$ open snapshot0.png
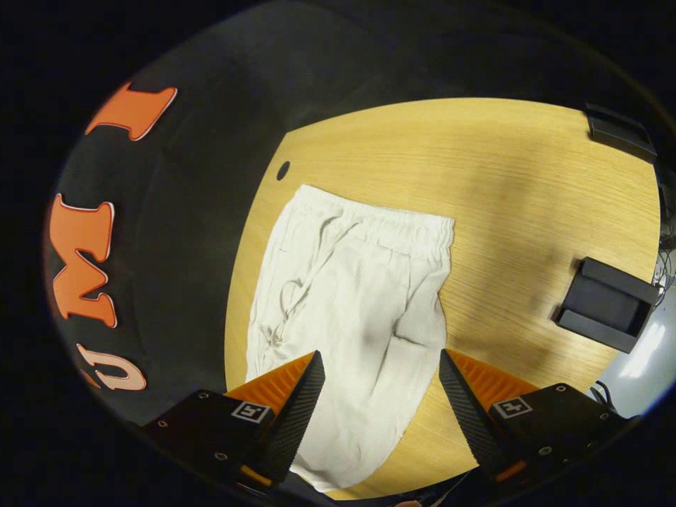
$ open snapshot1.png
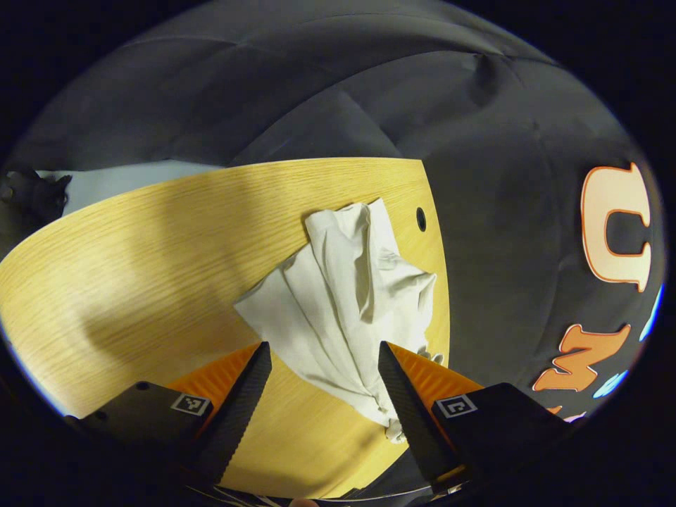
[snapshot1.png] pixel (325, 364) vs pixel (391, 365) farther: Pixel (325, 364).
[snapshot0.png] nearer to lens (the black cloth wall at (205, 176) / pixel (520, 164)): Pixel (520, 164).
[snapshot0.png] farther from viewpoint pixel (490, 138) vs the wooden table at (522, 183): Pixel (490, 138).
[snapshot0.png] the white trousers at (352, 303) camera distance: 232 millimetres.
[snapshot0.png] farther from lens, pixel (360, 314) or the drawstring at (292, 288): The drawstring at (292, 288).
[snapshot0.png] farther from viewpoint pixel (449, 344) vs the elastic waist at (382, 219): The elastic waist at (382, 219).
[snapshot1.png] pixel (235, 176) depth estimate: 159 millimetres.
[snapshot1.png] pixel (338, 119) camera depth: 393 millimetres.
